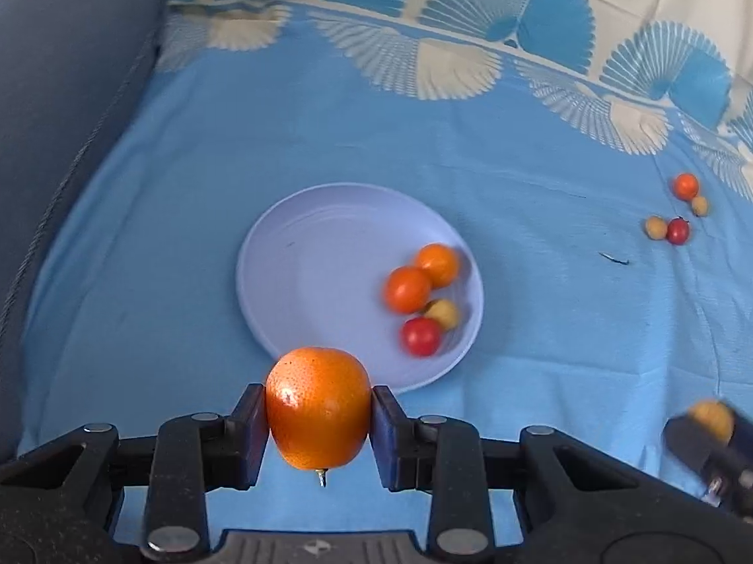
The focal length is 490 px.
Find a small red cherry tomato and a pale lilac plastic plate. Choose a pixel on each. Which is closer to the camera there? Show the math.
Small red cherry tomato: at (421, 336), depth ≈ 36.1 cm
Pale lilac plastic plate: at (314, 264), depth ≈ 40.9 cm
Compare the depths: 36.1 < 40.9
Closer to the camera: small red cherry tomato
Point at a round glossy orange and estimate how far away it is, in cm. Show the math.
Pixel: (318, 392)
Edge pixels: (318, 347), (318, 471)
Size in pixels = 471 − 347 = 124 px
Actual size ≈ 3.5 cm
Distance from the camera = focal length × actual size / size in pixels = 490 × 3.5 / 124 = 13.8 cm
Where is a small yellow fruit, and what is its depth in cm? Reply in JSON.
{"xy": [442, 311], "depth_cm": 37.5}
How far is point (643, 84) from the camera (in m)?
0.616
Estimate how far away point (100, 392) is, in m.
0.331
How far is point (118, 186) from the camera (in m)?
0.426
